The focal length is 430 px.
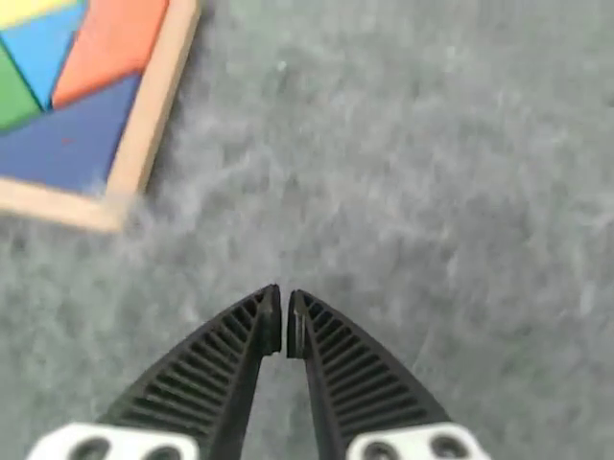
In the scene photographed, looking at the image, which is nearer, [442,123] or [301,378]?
[301,378]

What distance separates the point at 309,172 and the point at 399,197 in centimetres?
3.6

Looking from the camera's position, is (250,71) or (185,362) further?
(250,71)

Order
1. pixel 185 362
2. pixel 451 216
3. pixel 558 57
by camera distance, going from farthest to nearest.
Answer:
pixel 558 57 > pixel 451 216 > pixel 185 362

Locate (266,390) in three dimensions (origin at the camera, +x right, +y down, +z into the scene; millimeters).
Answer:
(-16, 52, 141)

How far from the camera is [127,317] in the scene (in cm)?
14.0

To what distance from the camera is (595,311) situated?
166 mm

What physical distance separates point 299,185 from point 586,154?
0.406 ft

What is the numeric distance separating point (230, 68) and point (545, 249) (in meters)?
0.14

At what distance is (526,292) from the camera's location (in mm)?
164

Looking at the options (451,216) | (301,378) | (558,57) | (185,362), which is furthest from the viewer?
(558,57)

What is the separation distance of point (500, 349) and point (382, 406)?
0.09 metres

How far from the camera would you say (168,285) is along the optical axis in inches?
5.69

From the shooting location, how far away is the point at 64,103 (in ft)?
0.47

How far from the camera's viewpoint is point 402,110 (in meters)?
0.17

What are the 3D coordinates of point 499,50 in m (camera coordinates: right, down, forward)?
(0.081, -0.080, 0.192)

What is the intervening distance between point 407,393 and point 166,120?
0.12m

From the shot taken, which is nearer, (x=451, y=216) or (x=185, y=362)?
(x=185, y=362)

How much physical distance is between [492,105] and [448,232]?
0.06 metres

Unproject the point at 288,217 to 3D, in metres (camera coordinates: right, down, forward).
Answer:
(-0.010, -0.005, 0.157)

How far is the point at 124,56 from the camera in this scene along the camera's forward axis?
0.15 m

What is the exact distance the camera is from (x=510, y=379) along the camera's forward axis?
0.15 metres

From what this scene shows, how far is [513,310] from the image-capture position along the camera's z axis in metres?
0.16
